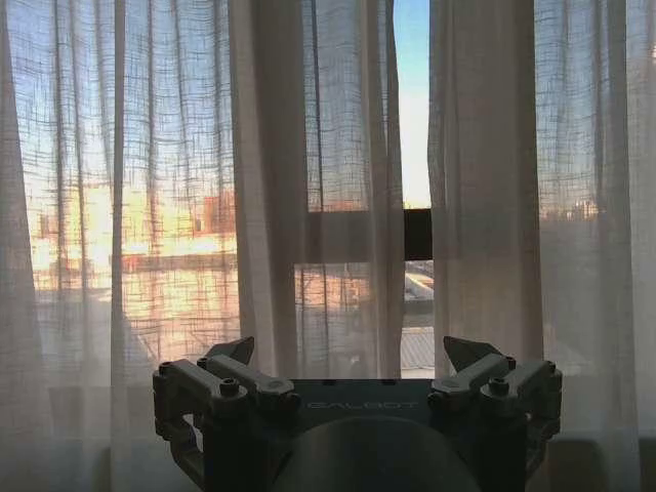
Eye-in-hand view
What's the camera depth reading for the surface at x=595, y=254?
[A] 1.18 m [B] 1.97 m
B
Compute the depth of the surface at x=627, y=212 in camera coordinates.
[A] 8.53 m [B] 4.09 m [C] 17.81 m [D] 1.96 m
D
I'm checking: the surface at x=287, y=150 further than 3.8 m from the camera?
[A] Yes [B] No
B
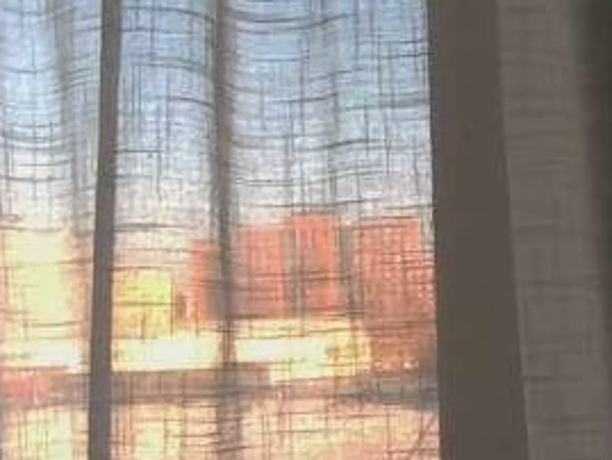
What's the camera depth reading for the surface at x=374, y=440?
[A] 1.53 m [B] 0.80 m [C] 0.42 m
A
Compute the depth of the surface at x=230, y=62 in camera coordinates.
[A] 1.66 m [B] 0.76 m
A
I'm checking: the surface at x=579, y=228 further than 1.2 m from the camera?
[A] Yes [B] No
A
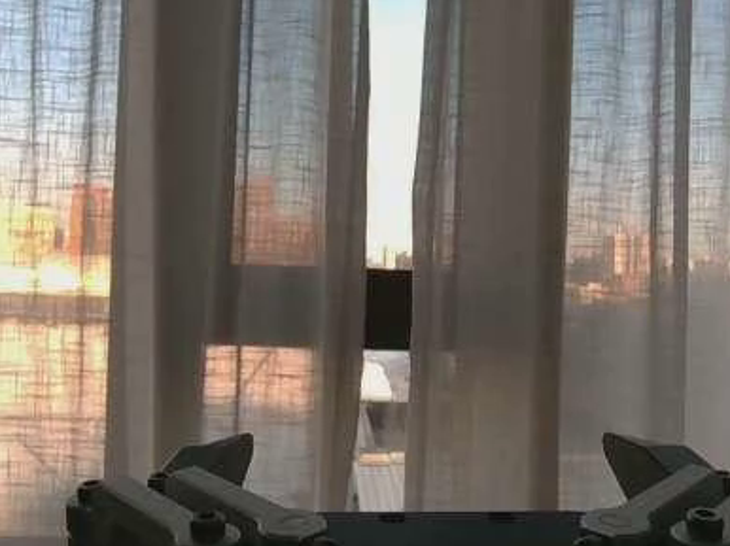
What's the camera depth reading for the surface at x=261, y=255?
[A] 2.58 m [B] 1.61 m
A
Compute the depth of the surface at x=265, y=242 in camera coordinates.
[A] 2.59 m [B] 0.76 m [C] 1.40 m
A
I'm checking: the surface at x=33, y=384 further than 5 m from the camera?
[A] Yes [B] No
B
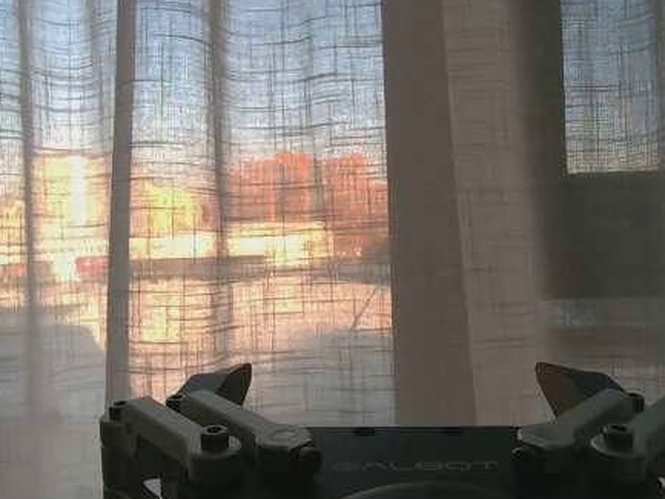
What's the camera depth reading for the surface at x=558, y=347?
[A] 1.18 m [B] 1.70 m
A
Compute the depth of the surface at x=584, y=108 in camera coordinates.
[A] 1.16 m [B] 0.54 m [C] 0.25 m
A
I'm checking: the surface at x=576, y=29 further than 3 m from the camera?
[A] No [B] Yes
A
